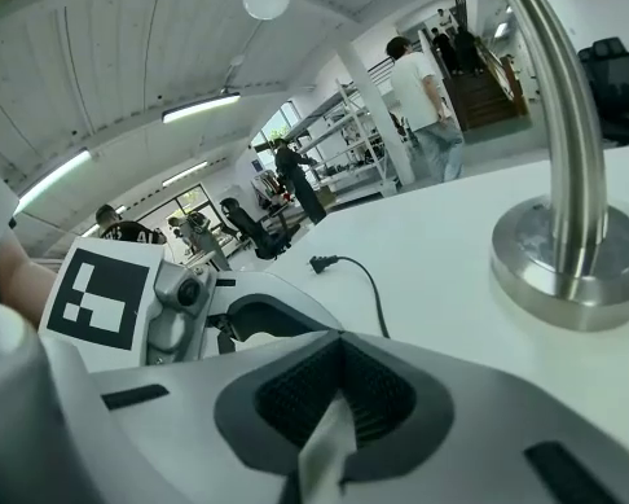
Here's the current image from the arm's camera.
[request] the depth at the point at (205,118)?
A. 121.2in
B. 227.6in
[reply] A. 121.2in
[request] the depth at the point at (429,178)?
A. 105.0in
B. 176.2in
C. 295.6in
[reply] A. 105.0in
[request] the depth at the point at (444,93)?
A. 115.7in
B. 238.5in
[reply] A. 115.7in
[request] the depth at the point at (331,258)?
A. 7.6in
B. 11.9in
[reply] B. 11.9in
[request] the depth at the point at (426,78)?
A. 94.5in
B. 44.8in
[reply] B. 44.8in
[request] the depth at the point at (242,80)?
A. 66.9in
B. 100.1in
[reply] B. 100.1in
